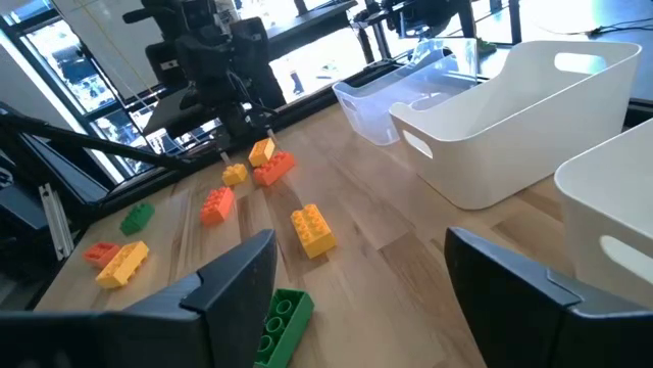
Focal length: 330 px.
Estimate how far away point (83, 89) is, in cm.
317.3
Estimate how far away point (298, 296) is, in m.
0.27
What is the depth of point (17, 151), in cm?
58.8
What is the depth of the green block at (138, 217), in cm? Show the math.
Actual span ~ 6.8 cm
Edge pixels: (125, 235), (148, 204)
Span in pixels = sqrt((148 - 125)**2 + (235 - 204)**2) = 39 px
Depth = focal length * actual span / span in pixels = 330 * 6.8 / 39 = 57.5 cm
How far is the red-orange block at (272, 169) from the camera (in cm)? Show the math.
Actual span ~ 7.3 cm
Edge pixels: (256, 181), (292, 155)
Span in pixels = sqrt((292 - 256)**2 + (181 - 155)**2) = 44 px
Depth = focal length * actual span / span in pixels = 330 * 7.3 / 44 = 54.8 cm
